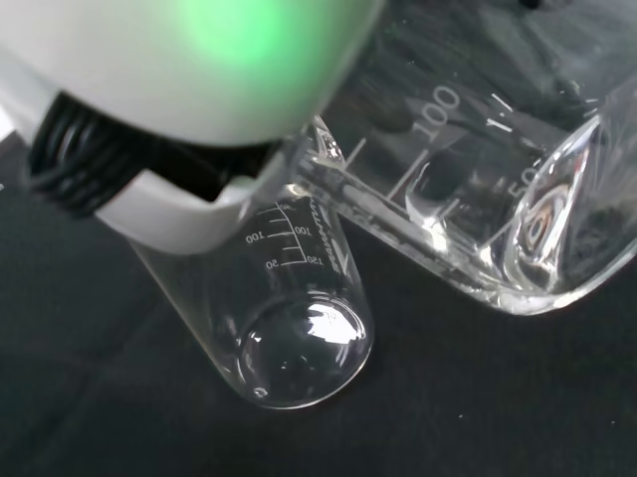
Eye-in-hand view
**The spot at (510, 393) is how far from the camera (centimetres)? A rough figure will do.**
20 centimetres.

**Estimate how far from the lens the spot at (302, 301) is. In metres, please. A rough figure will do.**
0.25 metres.

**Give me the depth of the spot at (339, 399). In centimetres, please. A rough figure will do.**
22 centimetres.

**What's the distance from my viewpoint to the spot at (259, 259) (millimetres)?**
237 millimetres.

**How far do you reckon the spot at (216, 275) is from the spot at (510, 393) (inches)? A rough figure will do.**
4 inches.

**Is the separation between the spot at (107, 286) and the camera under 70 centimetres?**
Yes.

